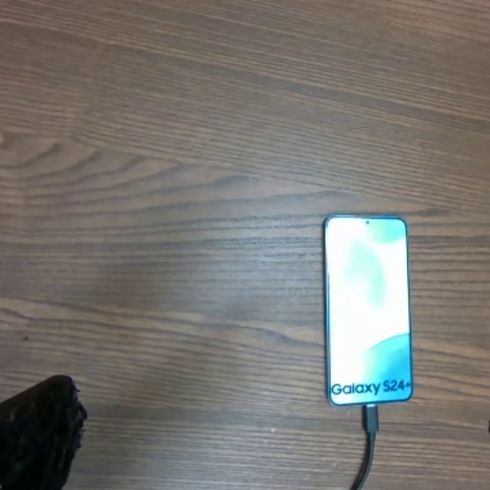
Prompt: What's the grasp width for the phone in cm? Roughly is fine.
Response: Roughly 7 centimetres.

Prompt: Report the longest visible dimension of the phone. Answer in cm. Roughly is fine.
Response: Roughly 16 centimetres.

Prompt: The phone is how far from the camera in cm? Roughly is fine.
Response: Roughly 37 centimetres.

